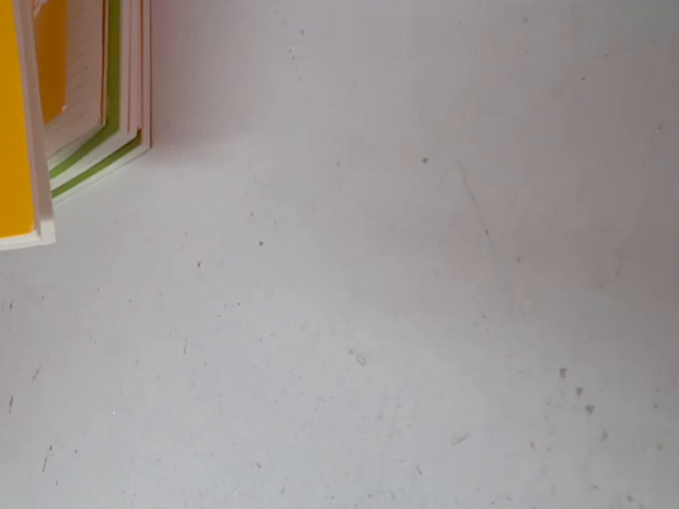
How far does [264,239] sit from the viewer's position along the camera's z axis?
25.9 cm

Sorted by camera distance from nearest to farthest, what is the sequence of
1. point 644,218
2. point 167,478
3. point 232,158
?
point 644,218 < point 167,478 < point 232,158

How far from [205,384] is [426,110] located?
0.135 meters

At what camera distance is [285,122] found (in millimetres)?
268

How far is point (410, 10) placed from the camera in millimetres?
248

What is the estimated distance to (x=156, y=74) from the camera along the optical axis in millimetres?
322

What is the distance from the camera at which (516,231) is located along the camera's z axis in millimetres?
209

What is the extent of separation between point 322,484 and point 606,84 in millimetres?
147

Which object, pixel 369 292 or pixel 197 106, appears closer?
pixel 369 292

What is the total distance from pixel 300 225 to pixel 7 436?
244mm

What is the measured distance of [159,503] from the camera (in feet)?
0.841

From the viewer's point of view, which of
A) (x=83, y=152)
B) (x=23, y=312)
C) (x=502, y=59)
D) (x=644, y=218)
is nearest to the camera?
(x=644, y=218)

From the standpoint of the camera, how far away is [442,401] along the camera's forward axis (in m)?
0.207

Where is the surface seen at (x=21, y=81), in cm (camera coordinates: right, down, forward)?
(-11.8, -6.2, 20.9)

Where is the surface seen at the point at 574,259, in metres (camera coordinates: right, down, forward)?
(0.064, 0.004, 0.199)

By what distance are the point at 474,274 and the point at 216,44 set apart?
17.1 cm

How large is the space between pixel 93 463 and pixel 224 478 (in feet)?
0.312

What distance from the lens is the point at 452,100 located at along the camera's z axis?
0.759ft

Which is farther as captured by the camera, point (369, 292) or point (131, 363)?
point (131, 363)

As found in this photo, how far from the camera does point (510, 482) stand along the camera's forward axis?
19.1 centimetres

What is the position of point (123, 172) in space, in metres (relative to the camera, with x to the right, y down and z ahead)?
(-0.121, -0.044, 0.321)

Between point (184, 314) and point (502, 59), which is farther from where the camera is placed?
point (184, 314)

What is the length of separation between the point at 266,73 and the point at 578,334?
164 millimetres
